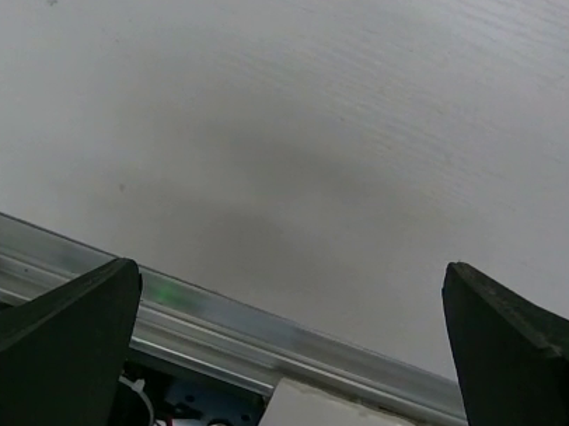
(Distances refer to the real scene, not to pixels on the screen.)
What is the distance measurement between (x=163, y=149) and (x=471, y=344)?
22.7 centimetres

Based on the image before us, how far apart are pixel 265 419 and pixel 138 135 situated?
0.678 ft

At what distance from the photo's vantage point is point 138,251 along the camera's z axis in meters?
0.339

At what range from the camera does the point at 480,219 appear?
0.301 meters

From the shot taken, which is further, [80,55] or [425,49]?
[80,55]

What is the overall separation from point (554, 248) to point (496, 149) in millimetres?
69

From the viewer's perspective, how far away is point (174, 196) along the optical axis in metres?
0.321

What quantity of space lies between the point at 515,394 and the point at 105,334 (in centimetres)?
9.0

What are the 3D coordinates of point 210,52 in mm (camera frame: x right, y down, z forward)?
(-38, -83, 285)

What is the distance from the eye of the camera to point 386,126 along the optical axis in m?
0.288

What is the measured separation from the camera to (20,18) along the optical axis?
0.291m

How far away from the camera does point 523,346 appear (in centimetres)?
9.2

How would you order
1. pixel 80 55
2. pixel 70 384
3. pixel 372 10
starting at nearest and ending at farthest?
pixel 70 384
pixel 372 10
pixel 80 55

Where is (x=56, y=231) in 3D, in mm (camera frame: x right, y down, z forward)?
(-139, 12, 342)

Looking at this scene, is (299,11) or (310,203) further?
(310,203)

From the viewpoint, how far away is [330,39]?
0.899 ft

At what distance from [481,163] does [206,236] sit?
161 mm

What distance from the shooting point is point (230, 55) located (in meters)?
0.284

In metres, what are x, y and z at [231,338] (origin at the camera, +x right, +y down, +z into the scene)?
(-0.034, 0.081, 0.360)

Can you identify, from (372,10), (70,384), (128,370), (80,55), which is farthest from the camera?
(128,370)

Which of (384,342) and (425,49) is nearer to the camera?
(425,49)

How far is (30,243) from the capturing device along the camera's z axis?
350 millimetres

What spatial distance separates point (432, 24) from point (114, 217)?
8.20 inches
